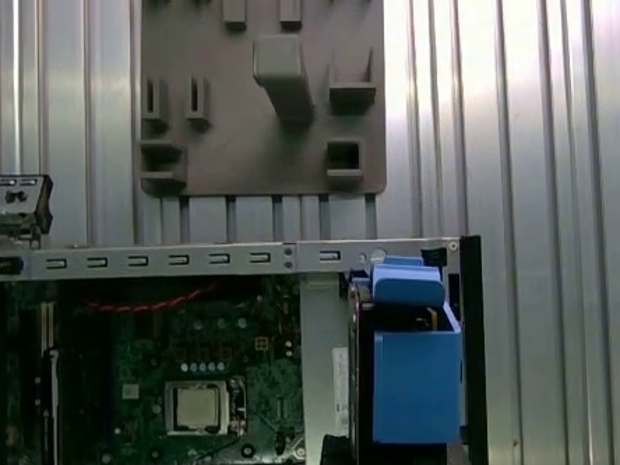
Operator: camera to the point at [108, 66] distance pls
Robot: 49.1 cm
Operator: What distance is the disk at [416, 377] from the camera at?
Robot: 12.2 cm
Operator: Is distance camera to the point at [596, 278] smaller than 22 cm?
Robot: no
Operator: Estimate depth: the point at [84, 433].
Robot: 42.2 cm
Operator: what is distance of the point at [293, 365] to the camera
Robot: 45.3 cm
